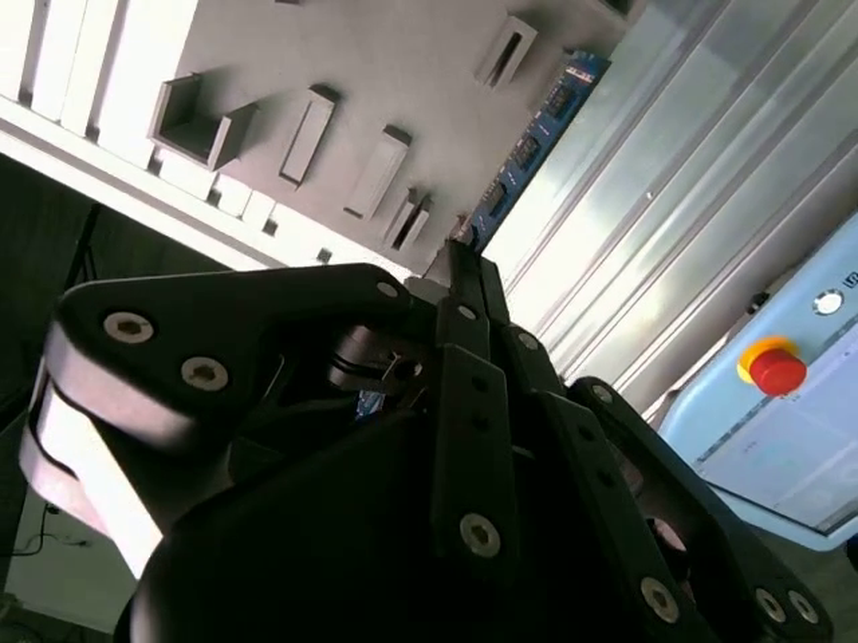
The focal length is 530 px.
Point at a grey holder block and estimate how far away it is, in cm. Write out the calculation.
Location: (209, 141)
Endpoints: (159, 100), (243, 141)
Span in the image = sqrt((243 - 159)**2 + (141 - 100)**2) = 93 px
Actual span ~ 4.9 cm
Distance from the camera = focal length * actual span / span in the image = 530 * 4.9 / 93 = 27.9 cm
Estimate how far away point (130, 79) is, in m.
0.309
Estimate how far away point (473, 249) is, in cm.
16.5
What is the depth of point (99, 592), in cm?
170.4
